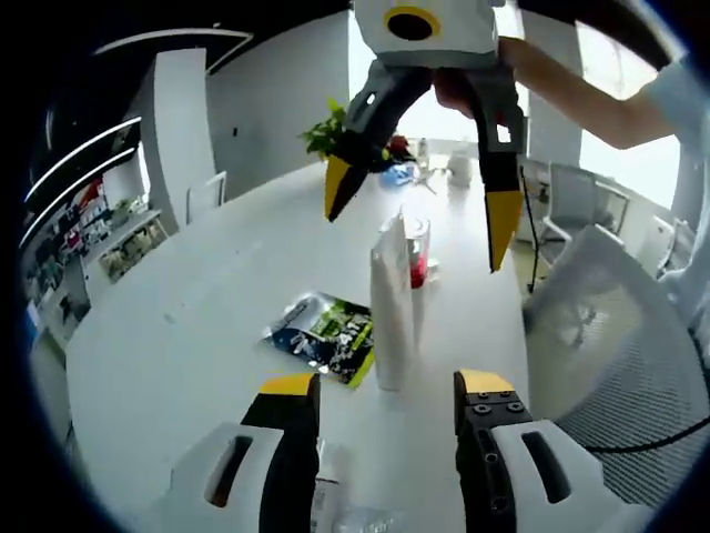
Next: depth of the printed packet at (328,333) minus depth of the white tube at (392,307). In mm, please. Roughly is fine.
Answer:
163
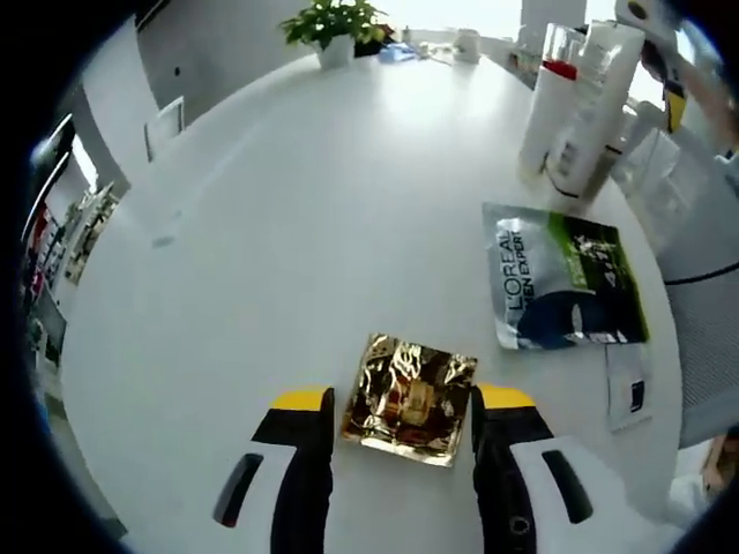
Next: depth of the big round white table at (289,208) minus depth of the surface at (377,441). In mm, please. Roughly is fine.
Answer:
86
